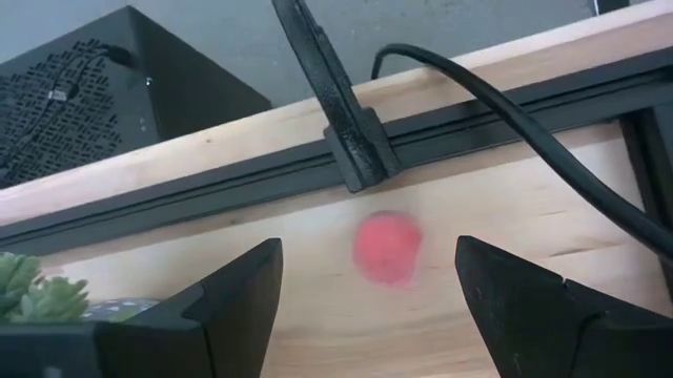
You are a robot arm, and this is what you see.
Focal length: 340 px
Operator: What lateral offset do the fingertips have to make up to be aligned with the green plant near (40, 299)? Use millimeters. Count left as positive.
Robot: 110
Operator: Determine the vertical component, in the gripper camera image, of the green plant near (40, 299)'s offset from the gripper's pointing line. Use millimeters. Positive means up.
Robot: -19
